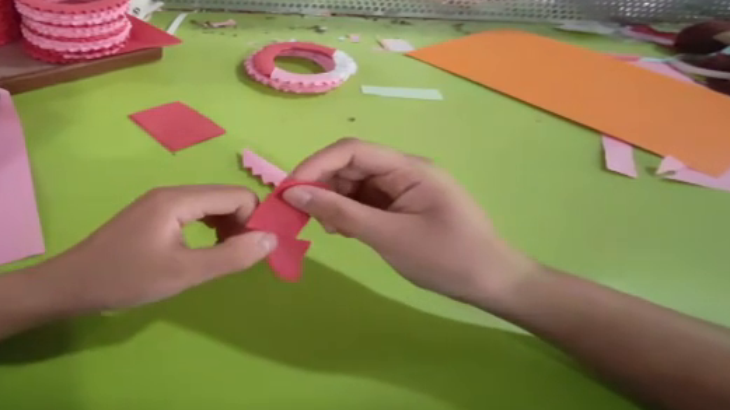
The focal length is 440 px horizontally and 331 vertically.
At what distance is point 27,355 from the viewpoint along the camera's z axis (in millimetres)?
191

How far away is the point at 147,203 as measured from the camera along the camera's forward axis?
0.615 ft

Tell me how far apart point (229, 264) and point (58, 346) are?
0.101 meters

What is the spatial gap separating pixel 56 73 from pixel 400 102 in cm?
34.6

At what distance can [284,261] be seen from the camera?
8.71 inches

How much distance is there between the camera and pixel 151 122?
1.136 feet

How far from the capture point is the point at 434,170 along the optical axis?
0.216m

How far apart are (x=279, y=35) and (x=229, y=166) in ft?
1.086

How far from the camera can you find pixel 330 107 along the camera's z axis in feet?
1.409

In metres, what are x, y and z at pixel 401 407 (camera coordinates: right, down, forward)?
(0.011, 0.117, 0.242)

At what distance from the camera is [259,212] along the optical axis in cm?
20.7

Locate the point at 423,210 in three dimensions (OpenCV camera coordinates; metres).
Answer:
(0.023, 0.002, 0.213)

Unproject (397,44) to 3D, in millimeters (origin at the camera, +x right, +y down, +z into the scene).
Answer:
(47, -273, 581)

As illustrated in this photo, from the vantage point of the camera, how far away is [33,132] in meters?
0.301

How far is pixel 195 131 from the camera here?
35.0 centimetres
